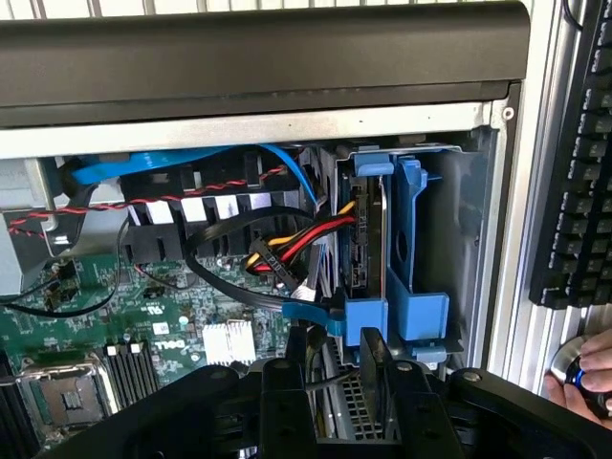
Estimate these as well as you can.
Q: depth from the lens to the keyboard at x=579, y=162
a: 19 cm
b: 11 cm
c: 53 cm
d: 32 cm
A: d: 32 cm
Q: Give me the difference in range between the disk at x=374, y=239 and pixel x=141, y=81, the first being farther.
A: 5 cm
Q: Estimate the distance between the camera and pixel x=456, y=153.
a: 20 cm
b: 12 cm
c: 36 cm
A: a: 20 cm
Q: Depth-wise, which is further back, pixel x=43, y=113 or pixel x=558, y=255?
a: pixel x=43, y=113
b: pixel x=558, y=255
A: b: pixel x=558, y=255
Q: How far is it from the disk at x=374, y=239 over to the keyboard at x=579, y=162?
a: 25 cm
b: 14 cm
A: a: 25 cm
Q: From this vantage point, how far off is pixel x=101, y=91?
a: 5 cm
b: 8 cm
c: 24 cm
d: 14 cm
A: d: 14 cm
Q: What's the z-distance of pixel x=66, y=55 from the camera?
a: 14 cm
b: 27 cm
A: a: 14 cm
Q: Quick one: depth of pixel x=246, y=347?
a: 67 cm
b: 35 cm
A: b: 35 cm
